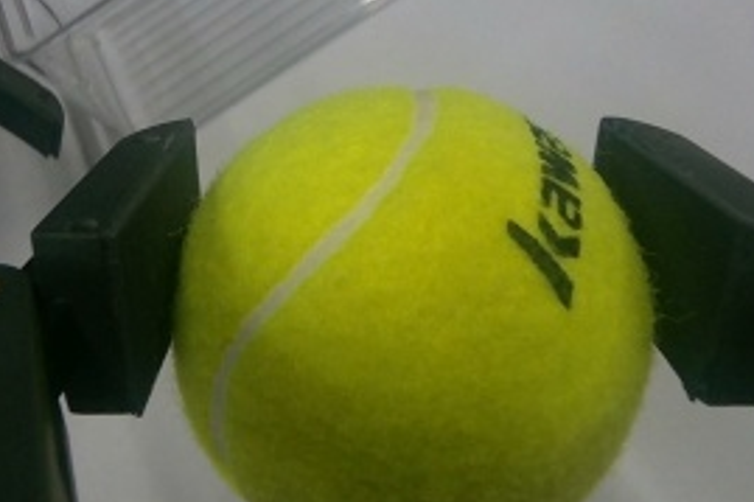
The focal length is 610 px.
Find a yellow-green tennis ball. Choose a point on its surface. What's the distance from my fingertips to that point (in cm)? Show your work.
Where the fingertips would meet: pixel (400, 209), depth: about 11.2 cm
Yellow-green tennis ball: pixel (413, 307), depth: about 6.5 cm
Ahead = object depth - fingertip depth = 6.5 - 11.2 = -4.7 cm
Right of the fingertips: about -0.2 cm
Down from the fingertips: about 0.8 cm
Distance = sqrt(ahead^2 + right^2 + down^2) = sqrt((-4.7)^2 + (-0.2)^2 + 0.8^2) = 4.8 cm
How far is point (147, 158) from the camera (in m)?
0.087
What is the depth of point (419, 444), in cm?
6.4
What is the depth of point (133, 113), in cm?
26.6
